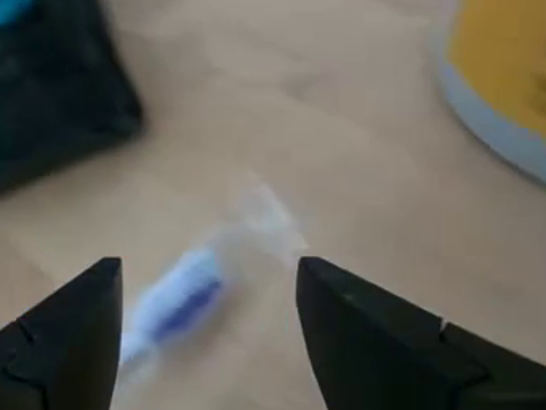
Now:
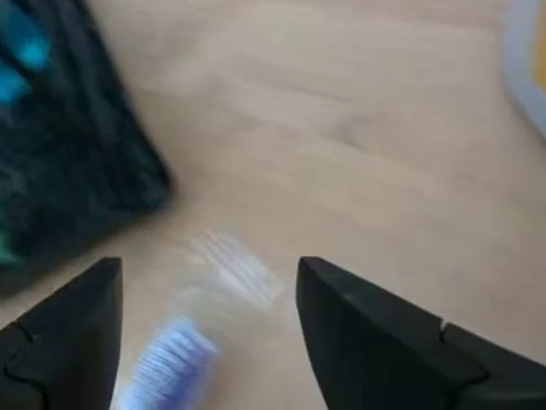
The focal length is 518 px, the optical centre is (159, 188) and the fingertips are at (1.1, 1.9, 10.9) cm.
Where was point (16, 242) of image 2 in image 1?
out of view
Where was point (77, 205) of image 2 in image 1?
[57, 124]
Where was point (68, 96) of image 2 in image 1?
[56, 26]
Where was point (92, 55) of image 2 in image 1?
out of view
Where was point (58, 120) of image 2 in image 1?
[45, 46]
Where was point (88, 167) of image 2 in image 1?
[70, 92]
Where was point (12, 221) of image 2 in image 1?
out of view
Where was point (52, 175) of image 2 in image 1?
[37, 94]
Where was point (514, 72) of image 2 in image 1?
[436, 54]
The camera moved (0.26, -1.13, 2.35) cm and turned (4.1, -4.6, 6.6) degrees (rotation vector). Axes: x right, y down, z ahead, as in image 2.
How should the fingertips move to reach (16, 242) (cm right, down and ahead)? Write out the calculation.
Match in image 1: out of view, so can't triangulate
Estimated depth ≈ 16.3 cm
Right of the camera = (x - centre x) * depth / focal length = (16 - 159) * 16.3 / 518 = -4.5 cm
Down from the camera = (y - centre y) * depth / focal length = (242 - 188) * 16.3 / 518 = 1.7 cm
Offset = (right, down, depth) - fingertips = (-4.5, 1.7, 16.3) - (1.1, 1.9, 10.9) = (-5.6, -0.2, 5.4) cm
Between the fingers? no
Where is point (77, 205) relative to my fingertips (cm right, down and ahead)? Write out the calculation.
Match in image 1: (57, 124)
Lens distortion: small
Corrected for the turn = (57, 124) rotated by (-4.1, 4.6, -6.6) degrees = (96, 171)
Shift in y = 171 - 205 = -34 px
Pixels from centre = 171 - 188 = -17 px
Depth = (focal length * move down - pixels from centre * move ahead) / shift = (518 * (-1.13) - (-17) * 2.35) / (-34) = (-585.34 - (-39.95)) / (-34) = -545.39 / (-34) = 16.0 cm
Right of the camera = (x - centre x) * depth / focal length = (77 - 159) * 16.0 / 518 = -2.5 cm
Down from the camera = (y - centre y) * depth / focal length = (205 - 188) * 16.0 / 518 = 0.5 cm
Offset = (right, down, depth) - fingertips = (-2.5, 0.5, 16.0) - (1.1, 1.9, 10.9) = (-3.6, -1.4, 5.1) cm
Between the fingers? no
